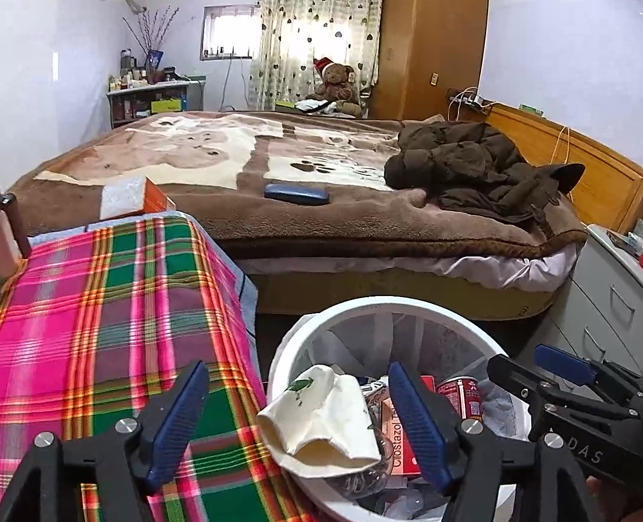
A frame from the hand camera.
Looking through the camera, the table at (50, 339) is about 205 mm away.
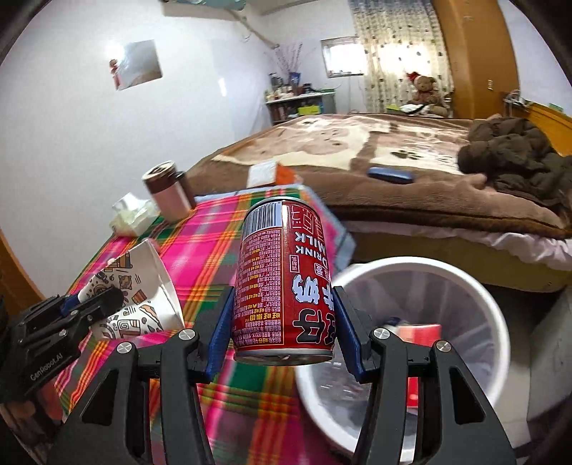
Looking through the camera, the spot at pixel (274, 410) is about 151 mm away.
